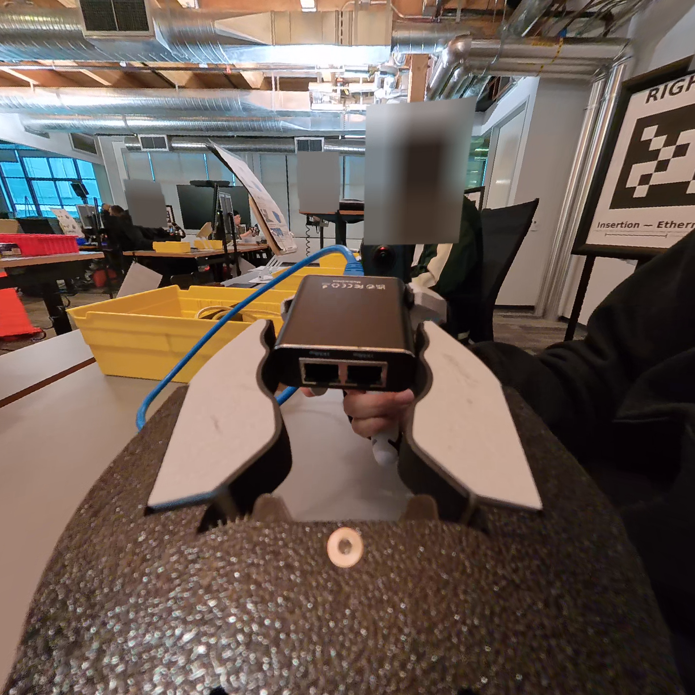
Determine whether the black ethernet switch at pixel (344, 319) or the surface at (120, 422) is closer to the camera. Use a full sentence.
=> Comparing the black ethernet switch at pixel (344, 319) and the surface at (120, 422), the smaller distance from the camera belongs to the black ethernet switch at pixel (344, 319).
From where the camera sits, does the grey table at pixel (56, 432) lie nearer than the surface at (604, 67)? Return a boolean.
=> true
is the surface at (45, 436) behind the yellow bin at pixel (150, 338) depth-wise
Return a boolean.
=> false
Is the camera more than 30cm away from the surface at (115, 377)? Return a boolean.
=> true
